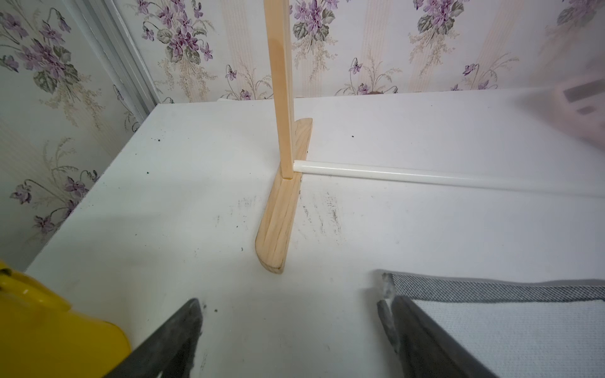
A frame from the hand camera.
What lateral offset separates the yellow pencil cup from the gripper's fingertips? Tell me briefly. Answer: Roughly 12.4 cm left for the yellow pencil cup.
To center the gripper's aim on the yellow pencil cup, which vertical direction in the camera picture? Tell me briefly. Answer: Direction: down.
